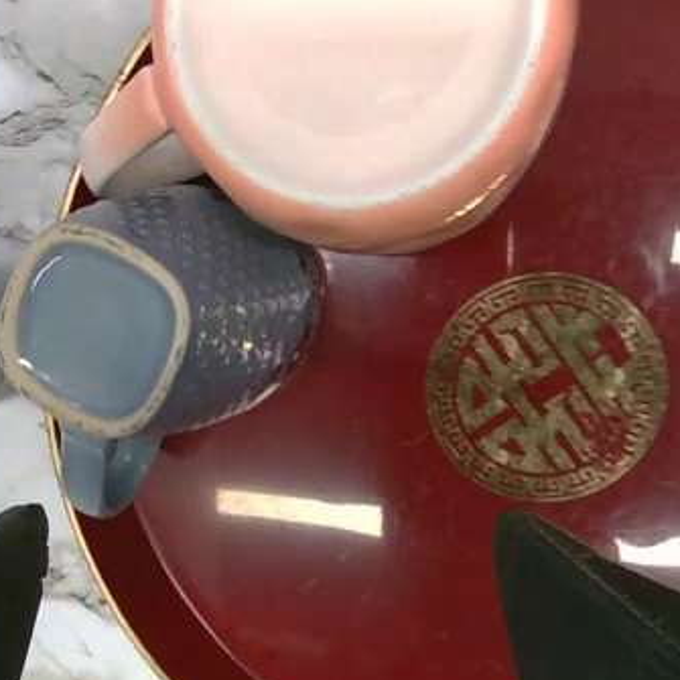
[request] If the grey-blue mug at pixel (159, 313) tows the pink mug at pixel (362, 82) behind it, which way is the pair heading in the image, left or right?
A. left
B. right
[reply] A.
[request] Suppose each object is pasted where the other one was. Is the pink mug at pixel (362, 82) now to the right or left of the grey-blue mug at pixel (159, 313)?
A. left
B. right
[reply] A.
[request] A curtain is raised over the photo from its bottom edge. Which of the pink mug at pixel (362, 82) or the grey-blue mug at pixel (159, 313) gets covered first?
A. the pink mug
B. the grey-blue mug
[reply] B.
